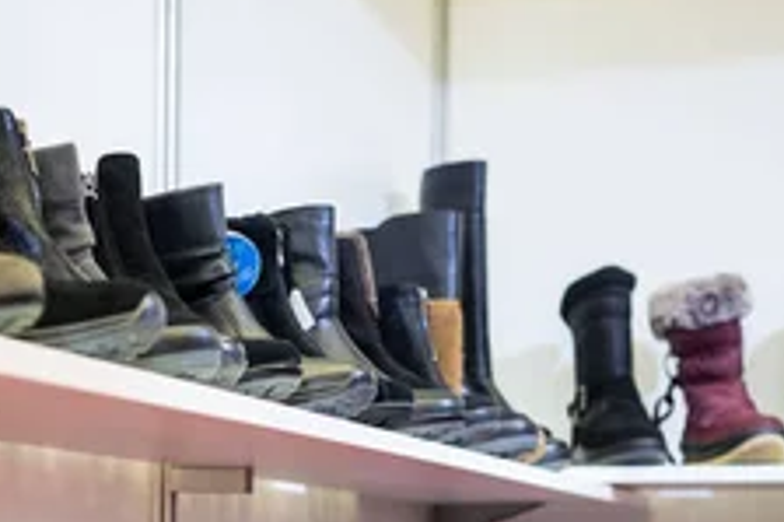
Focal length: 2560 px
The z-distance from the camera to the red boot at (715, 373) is three hundred thirty-five centimetres.
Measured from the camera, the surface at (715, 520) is three hundred fifty-six centimetres away.
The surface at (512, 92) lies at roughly three hundred seventy centimetres from the camera.
